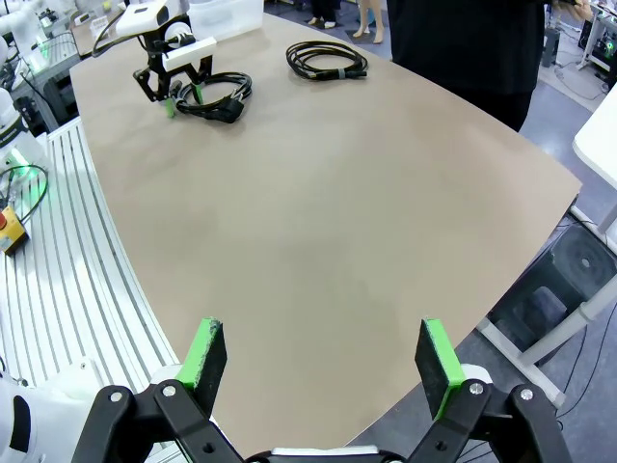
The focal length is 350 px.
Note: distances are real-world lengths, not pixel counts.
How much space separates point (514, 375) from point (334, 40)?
1.257 m

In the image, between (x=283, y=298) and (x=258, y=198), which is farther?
(x=258, y=198)

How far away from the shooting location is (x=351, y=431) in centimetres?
26.1

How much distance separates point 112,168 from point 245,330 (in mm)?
356

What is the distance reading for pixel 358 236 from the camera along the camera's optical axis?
0.382 m

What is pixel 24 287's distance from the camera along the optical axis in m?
0.520

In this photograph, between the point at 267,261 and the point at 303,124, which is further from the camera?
the point at 303,124

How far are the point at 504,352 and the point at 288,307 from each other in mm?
1137

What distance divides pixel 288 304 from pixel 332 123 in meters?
0.301

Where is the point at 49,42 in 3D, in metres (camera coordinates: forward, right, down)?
(1.696, -1.876, -1.423)

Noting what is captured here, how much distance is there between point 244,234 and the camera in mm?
389

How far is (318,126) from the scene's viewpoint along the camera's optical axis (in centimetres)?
50.7

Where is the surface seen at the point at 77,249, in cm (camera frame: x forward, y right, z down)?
(57.1, -45.0, 1.8)

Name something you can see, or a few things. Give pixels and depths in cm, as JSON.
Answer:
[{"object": "table", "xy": [336, 212], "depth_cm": 40.3}]

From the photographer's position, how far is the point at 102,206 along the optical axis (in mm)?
634

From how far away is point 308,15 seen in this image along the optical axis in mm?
3121

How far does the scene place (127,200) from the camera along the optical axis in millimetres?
433

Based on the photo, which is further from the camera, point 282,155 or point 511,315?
point 511,315
